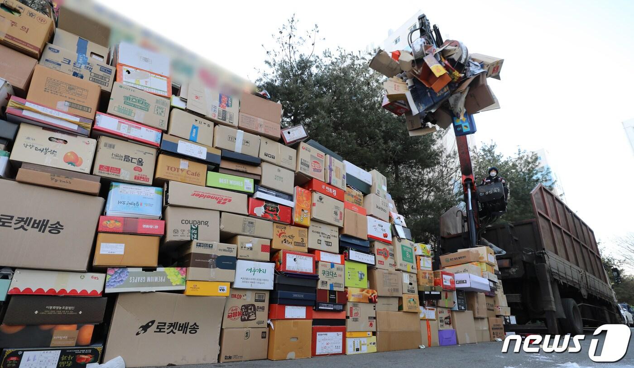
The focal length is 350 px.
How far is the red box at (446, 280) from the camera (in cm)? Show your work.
Edges: (433, 281), (455, 281)
Actual size ≈ 31.3 cm
Apparent size = 455 − 433 = 22 px
Depth = focal length × actual size / apparent size = 350 × 31.3 / 22 = 498.0 cm
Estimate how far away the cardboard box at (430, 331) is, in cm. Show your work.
Edges: (428, 319), (429, 347)
Actual size ≈ 37.4 cm
Apparent size = √((429 − 428)² + (347 − 319)²) = 28 px
Depth = focal length × actual size / apparent size = 350 × 37.4 / 28 = 467.5 cm
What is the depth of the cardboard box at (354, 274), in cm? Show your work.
Edges: (356, 262), (356, 287)
Actual size ≈ 30.9 cm
Apparent size = 287 − 262 = 25 px
Depth = focal length × actual size / apparent size = 350 × 30.9 / 25 = 432.6 cm
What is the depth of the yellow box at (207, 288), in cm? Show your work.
Edges: (185, 288), (230, 289)
Actual size ≈ 38.1 cm
Apparent size = √((230 − 185)² + (289 − 288)²) = 45 px
Depth = focal length × actual size / apparent size = 350 × 38.1 / 45 = 296.3 cm
